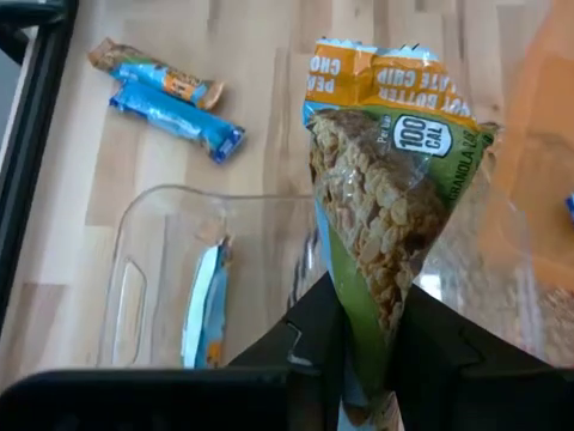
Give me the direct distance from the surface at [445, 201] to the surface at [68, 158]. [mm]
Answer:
399 millimeters.
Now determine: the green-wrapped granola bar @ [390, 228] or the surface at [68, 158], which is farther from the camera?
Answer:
The surface at [68, 158].
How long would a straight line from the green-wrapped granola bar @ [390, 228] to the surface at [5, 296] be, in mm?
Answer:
393 millimeters.
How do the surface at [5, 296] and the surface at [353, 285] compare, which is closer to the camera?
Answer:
The surface at [353, 285].
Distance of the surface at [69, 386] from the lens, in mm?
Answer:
37 millimeters.
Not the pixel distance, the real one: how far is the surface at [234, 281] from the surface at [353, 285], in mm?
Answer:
275 millimeters.
